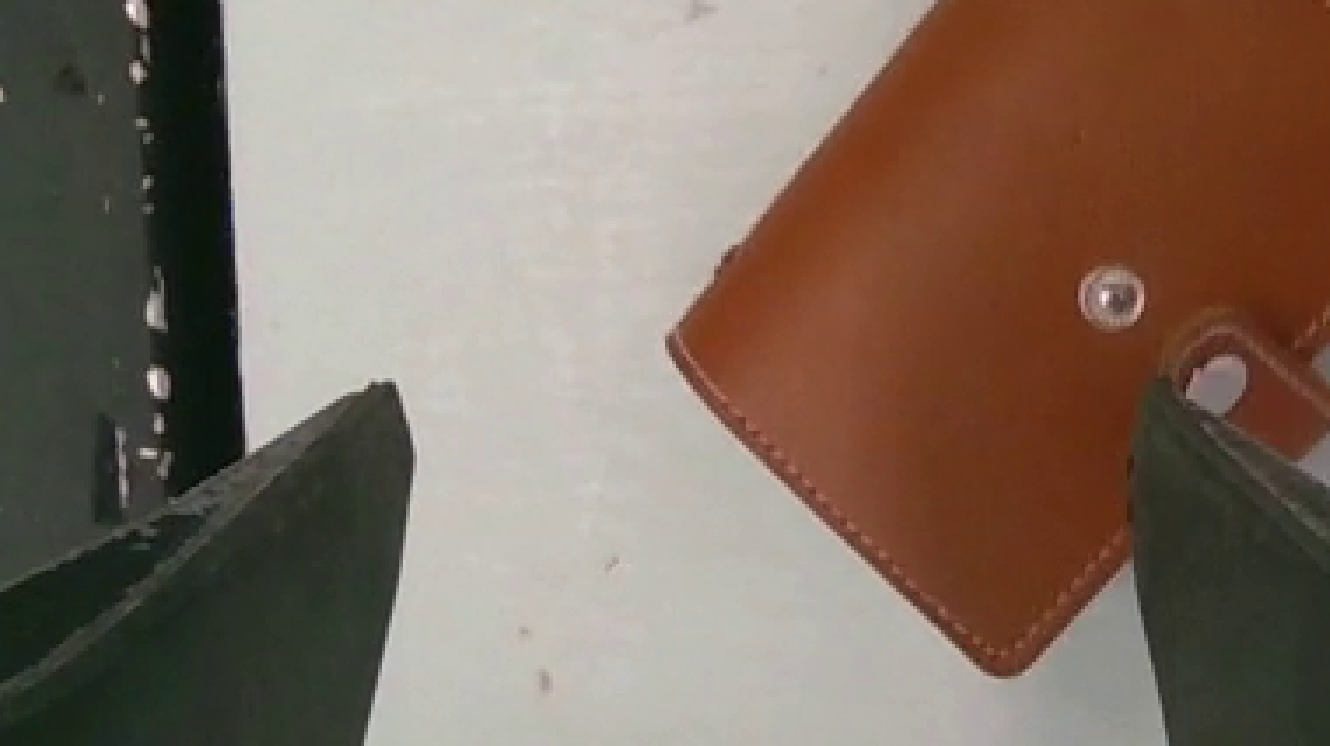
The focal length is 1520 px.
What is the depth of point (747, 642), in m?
0.255
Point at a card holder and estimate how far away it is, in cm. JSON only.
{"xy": [1153, 152], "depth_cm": 20.8}
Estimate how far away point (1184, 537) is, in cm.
12.9
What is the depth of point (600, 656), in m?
0.261
